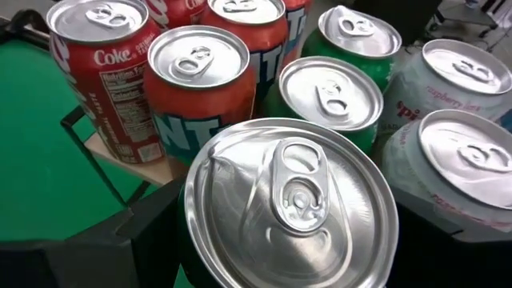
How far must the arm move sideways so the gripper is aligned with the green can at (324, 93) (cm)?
2.4 cm to the right
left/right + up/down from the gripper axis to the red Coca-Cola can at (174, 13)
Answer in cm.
6.7 cm to the left, 7.7 cm up
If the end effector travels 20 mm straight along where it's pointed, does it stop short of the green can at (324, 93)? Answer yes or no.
Yes
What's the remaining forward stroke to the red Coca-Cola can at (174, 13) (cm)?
About 10.6 cm
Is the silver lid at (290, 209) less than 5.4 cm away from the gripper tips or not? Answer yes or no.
Yes
